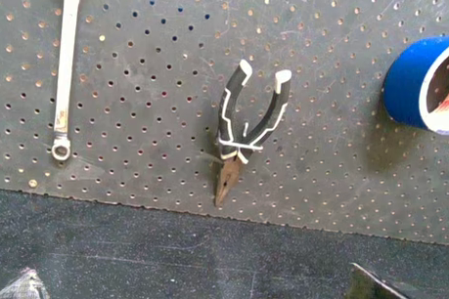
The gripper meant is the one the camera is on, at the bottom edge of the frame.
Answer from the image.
Query: Compute the distance along the gripper's forward axis from the finger tips to the pliers. Reply in plain English.
Result: The remaining forward travel before the fingers are even with the pliers is 0.237 meters.
Query: Looking down the gripper's axis, how far ahead of the tips is the wrench? Reply in plain English.
Result: Looking down the gripper's axis, the fingertips are behind the wrench by 0.220 meters.
Query: Along the approach vector, what's the offset from the TCP to the blue tape roll? Reply in plain English.
Result: The along-axis distance from the fingertips to the blue tape roll works out to 0.266 meters.
Query: Is the target, the wrench, left or right of where the fingers are? Reply in plain English.
Result: The wrench is positioned to the gripper's left.
